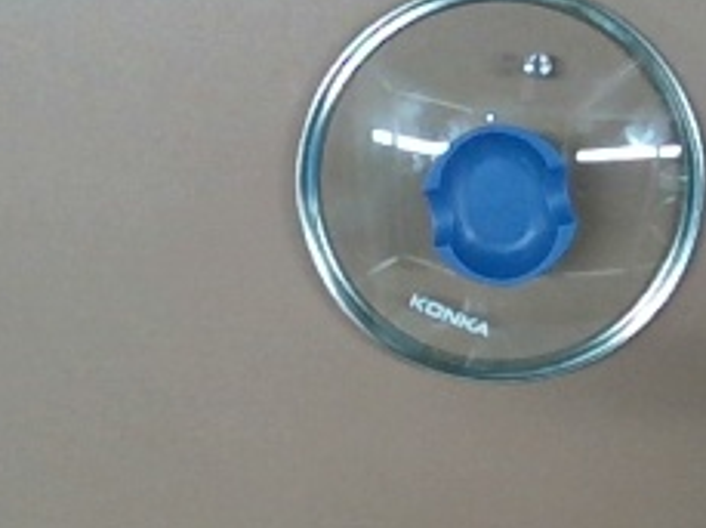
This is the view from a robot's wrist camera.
Input: Judging by the image, how wide do you think the blue knob seen at (497, 186) is?
Output: ~2.1 inches.
Input: What's the depth of the blue knob seen at (497, 186) in this frame?
Output: ~17.9 inches.
